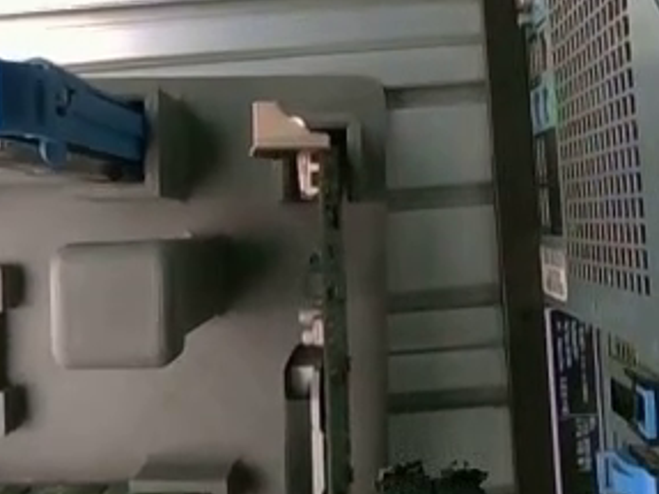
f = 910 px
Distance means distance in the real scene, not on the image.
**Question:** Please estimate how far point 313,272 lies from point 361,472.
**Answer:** 10.9 cm

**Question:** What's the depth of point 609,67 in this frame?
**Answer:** 22.9 cm

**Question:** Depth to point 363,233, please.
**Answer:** 35.1 cm

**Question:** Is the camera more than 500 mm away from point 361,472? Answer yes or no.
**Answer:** no

